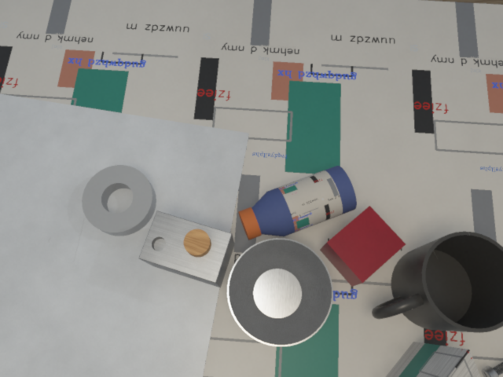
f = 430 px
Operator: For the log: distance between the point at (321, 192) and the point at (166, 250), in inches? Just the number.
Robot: 6
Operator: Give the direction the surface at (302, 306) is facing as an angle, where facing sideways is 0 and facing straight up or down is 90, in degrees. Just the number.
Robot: 32
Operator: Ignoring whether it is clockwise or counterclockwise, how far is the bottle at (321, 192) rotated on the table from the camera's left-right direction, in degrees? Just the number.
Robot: 21
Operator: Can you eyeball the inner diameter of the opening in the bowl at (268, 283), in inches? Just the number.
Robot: 4
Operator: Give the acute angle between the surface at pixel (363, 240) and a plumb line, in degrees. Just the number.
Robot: 90
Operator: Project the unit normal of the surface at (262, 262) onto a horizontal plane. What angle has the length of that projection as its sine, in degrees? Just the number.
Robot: 60
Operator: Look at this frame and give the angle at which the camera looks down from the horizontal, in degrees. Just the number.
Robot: 73
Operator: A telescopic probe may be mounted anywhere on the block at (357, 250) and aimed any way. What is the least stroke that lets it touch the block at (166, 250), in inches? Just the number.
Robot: 3
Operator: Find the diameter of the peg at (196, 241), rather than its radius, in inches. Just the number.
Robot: 1
